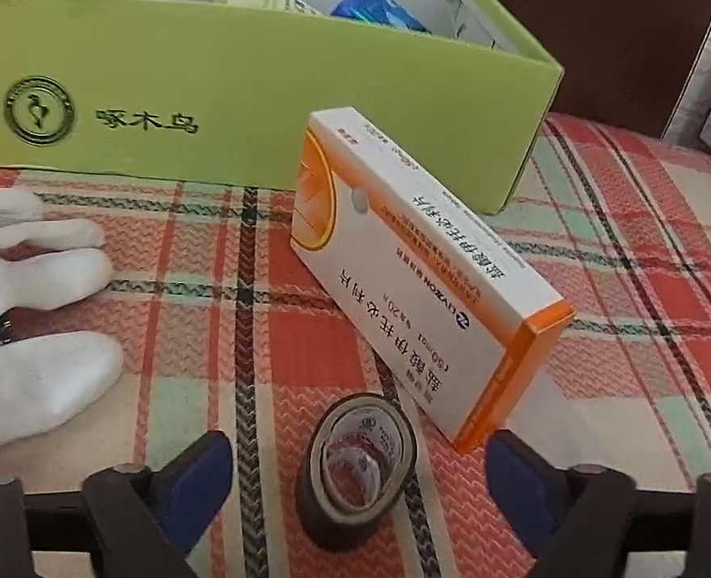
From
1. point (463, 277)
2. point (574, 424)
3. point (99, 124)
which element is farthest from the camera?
point (99, 124)

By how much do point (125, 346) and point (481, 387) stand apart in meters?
0.12

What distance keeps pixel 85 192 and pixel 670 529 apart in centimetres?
25.2

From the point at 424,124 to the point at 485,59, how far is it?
41 millimetres

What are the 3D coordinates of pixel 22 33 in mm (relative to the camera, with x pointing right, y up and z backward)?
(-137, 105, -202)

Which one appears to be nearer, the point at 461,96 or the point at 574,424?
the point at 574,424

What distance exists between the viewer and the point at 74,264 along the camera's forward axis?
0.632ft

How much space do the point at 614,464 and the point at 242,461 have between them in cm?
13.8

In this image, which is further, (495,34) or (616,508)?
(495,34)

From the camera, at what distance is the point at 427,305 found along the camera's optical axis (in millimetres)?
182

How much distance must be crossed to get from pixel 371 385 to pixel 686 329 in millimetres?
181

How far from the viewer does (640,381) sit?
24.3 cm

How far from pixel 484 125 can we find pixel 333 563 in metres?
0.20

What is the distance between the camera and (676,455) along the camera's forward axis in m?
0.21

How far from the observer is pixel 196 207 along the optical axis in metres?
0.26

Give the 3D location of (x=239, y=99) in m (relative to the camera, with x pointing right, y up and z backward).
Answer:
(-0.049, 0.080, -0.241)

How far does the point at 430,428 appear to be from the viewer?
0.20 m

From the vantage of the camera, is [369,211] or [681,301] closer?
[369,211]

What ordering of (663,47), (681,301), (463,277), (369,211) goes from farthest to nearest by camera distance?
(663,47), (681,301), (369,211), (463,277)

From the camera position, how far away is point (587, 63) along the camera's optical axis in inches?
16.85

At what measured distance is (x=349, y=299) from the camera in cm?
22.1

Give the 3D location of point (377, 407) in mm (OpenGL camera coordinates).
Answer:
(6, -31, -154)

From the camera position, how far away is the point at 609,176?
1.212ft
